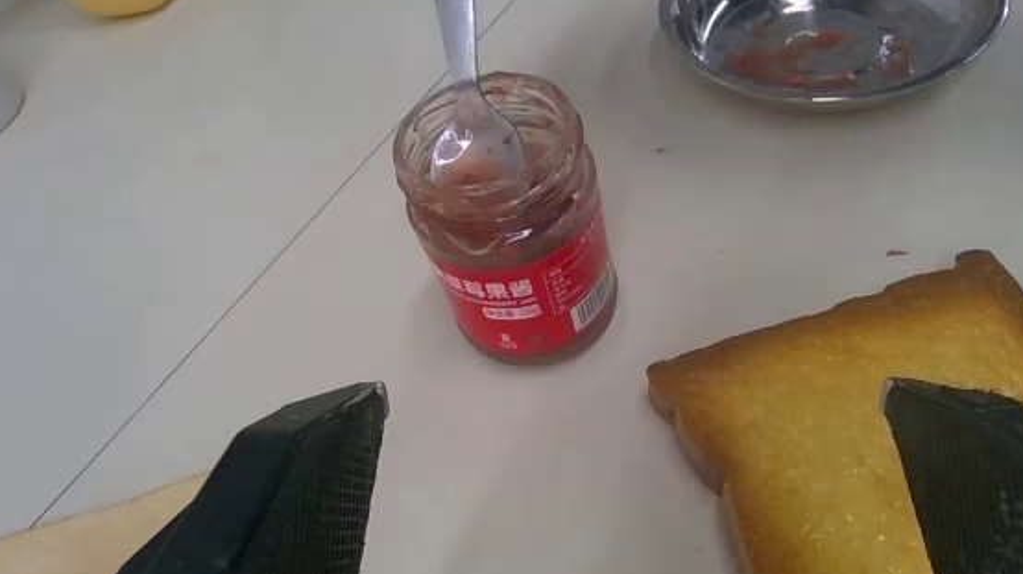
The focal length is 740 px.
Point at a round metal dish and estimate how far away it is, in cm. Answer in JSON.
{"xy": [831, 6], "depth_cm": 33.2}
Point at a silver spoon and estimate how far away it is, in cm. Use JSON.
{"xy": [455, 21], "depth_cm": 19.4}
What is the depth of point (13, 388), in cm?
28.4
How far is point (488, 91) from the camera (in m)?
0.209
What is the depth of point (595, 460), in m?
0.227
